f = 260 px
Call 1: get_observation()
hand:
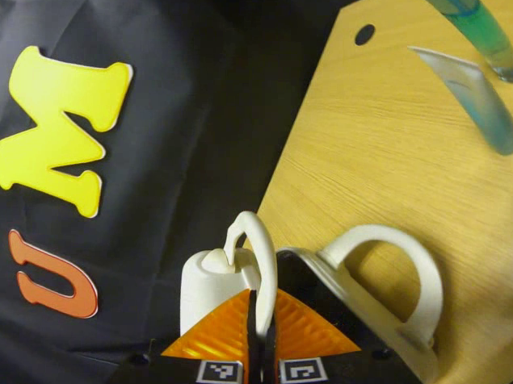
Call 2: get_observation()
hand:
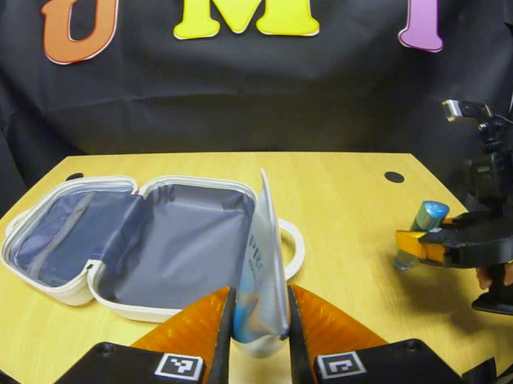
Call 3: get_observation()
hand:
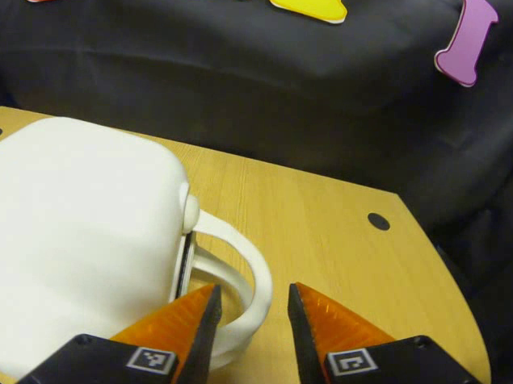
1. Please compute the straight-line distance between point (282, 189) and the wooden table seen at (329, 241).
approximately 153 mm
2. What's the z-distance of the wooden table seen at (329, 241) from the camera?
approximately 415 mm
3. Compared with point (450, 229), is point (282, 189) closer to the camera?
yes
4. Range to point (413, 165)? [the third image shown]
approximately 585 mm
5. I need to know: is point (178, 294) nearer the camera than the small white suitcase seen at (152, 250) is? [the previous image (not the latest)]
yes
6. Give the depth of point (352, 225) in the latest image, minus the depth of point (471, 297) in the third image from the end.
322 mm
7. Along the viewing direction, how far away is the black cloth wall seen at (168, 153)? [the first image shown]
approximately 478 mm
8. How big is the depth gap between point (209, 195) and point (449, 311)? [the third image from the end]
approximately 381 mm
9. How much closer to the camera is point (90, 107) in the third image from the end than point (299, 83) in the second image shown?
190 mm
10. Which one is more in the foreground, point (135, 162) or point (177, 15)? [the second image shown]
point (177, 15)
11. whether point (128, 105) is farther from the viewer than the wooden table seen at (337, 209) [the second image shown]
yes
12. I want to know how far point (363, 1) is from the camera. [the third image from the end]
approximately 397 mm
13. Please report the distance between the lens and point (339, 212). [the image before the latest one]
approximately 502 mm
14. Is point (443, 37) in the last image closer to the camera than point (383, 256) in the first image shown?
no
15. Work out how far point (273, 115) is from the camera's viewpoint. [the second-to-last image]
approximately 653 mm
